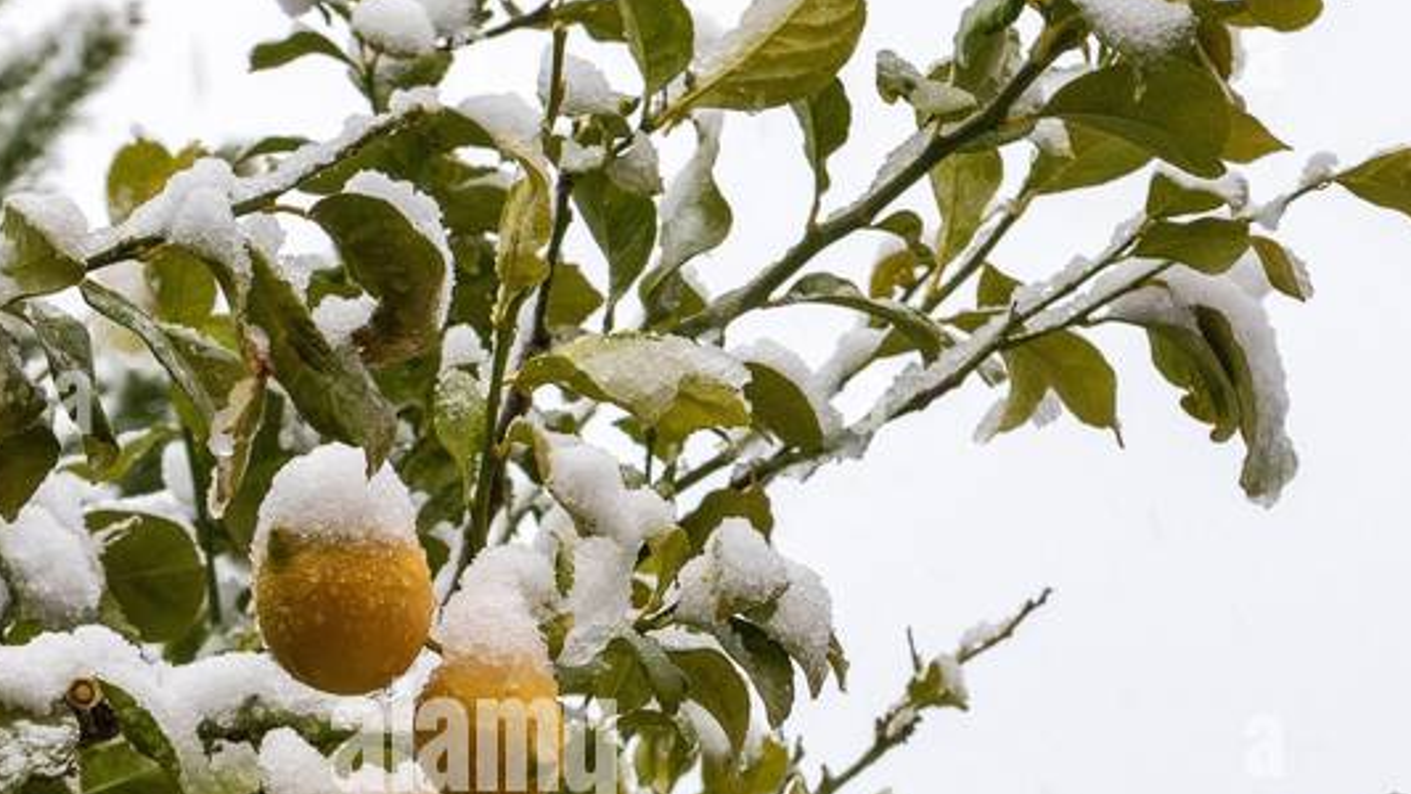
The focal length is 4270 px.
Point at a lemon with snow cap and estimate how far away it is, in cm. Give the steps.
Position in the image: (340, 573)
Edges: (324, 445), (356, 694)
Span in the image = sqrt((356 - 324)^2 + (694 - 445)^2) = 251 px
Physical span ≈ 8.7 cm
Distance from the camera = focal length * physical span / span in the image = 4270 * 8.7 / 251 = 148.0 cm
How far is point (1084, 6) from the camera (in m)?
1.623
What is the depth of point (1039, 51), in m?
1.692
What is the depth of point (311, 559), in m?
1.486
